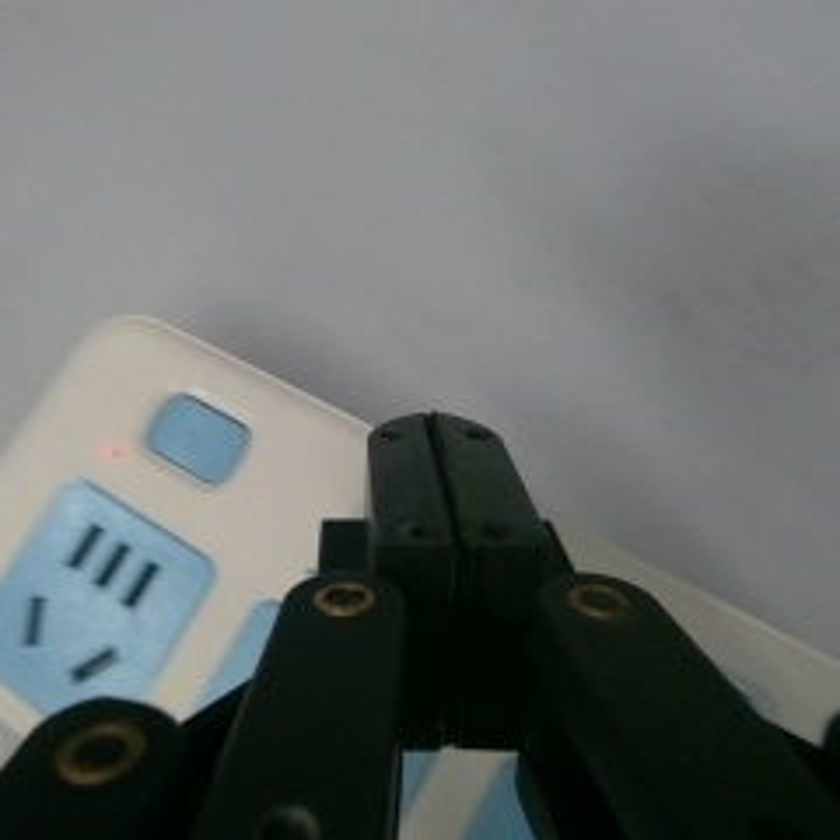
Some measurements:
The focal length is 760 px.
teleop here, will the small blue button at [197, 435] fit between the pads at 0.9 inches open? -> yep
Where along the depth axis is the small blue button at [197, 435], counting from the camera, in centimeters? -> 12.6 centimeters
